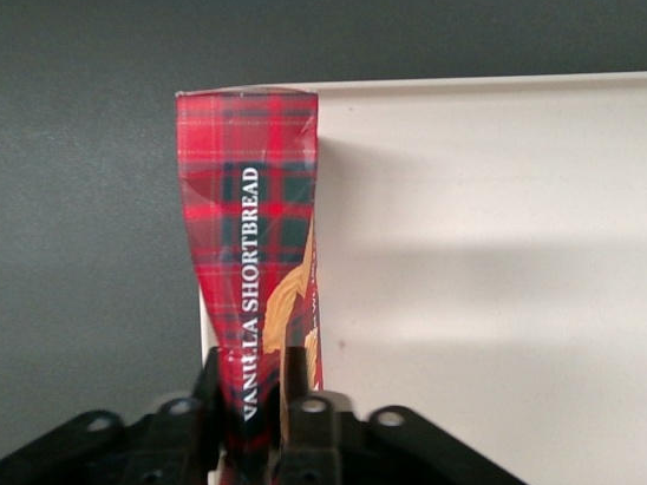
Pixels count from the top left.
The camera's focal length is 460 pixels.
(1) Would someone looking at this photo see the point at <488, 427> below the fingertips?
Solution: yes
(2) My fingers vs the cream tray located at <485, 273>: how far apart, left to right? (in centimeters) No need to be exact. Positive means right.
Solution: 11
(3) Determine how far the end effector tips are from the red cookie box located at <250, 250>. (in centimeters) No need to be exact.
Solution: 6
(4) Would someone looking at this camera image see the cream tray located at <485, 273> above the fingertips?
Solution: yes
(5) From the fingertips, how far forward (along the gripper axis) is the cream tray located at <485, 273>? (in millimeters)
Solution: 70
